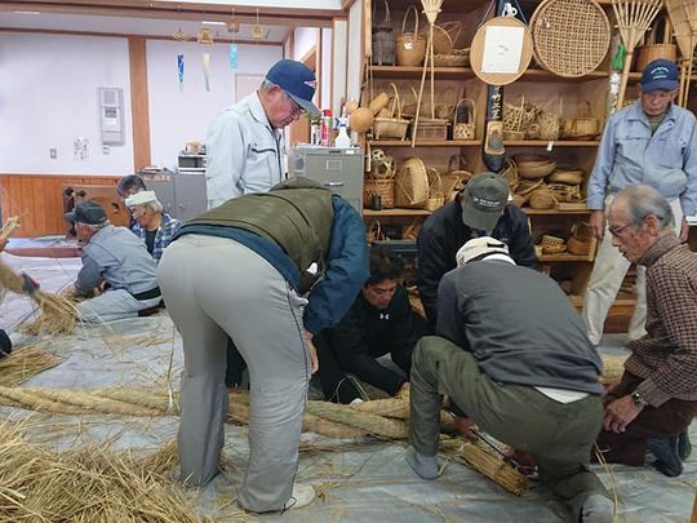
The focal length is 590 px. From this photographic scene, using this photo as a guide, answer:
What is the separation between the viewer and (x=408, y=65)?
396cm

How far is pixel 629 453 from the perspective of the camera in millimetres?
2230

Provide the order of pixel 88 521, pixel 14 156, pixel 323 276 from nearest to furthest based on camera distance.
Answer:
pixel 88 521 → pixel 323 276 → pixel 14 156

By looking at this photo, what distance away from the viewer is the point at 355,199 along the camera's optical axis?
399 cm

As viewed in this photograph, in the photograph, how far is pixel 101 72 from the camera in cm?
801

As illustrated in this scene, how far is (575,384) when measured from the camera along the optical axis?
1.72m

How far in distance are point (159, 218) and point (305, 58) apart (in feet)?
10.2

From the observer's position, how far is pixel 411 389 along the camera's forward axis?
2.14 meters

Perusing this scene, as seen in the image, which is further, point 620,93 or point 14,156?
point 14,156

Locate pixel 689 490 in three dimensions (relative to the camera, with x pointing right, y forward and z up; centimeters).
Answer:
(119, 213, -80)

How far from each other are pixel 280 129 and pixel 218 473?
1462mm

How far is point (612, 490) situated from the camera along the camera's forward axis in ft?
6.77

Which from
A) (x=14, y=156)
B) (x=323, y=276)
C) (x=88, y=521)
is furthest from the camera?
(x=14, y=156)

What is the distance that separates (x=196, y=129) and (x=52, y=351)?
5.97 metres

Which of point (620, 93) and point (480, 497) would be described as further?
point (620, 93)

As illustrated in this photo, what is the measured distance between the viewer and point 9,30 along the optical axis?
7607 mm

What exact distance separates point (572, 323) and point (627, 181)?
6.87 ft

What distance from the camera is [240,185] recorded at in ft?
8.45

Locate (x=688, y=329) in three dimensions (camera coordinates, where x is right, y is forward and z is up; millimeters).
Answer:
(1041, 1874, -210)

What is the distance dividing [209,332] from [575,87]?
3691 millimetres

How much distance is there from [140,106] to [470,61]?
230 inches

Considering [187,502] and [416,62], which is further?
[416,62]

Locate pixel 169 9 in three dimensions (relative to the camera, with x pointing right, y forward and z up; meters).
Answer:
(-1.33, 4.27, 1.87)
